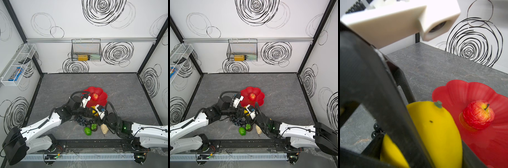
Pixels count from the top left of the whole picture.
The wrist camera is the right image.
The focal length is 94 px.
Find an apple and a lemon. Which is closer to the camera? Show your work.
Apple: pixel (478, 114), depth ≈ 23.6 cm
Lemon: pixel (437, 131), depth ≈ 5.9 cm
Compare the depths: 5.9 < 23.6
Closer: lemon
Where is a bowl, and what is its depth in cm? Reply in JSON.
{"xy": [502, 145], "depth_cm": 22.9}
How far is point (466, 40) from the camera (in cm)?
58.1
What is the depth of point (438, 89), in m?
0.322
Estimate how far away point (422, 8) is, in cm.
6.7
